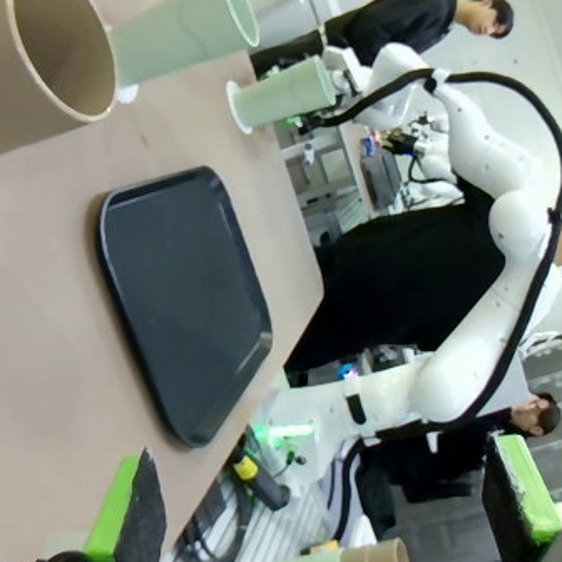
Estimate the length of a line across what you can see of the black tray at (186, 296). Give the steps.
True span ≈ 26.6 cm
Edges: (148, 183), (229, 416)
Span in pixels = √((229 − 148)² + (416 − 183)²) = 247 px
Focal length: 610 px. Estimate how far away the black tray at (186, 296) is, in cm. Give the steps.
Depth = focal length × true span ÷ span in pixels = 610 × 26.6 ÷ 247 = 65.7 cm
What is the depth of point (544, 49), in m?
4.665
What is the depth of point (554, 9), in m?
4.410
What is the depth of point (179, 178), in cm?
70.1
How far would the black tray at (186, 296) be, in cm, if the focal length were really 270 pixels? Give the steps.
Depth = focal length × true span ÷ span in pixels = 270 × 26.6 ÷ 247 = 29.1 cm
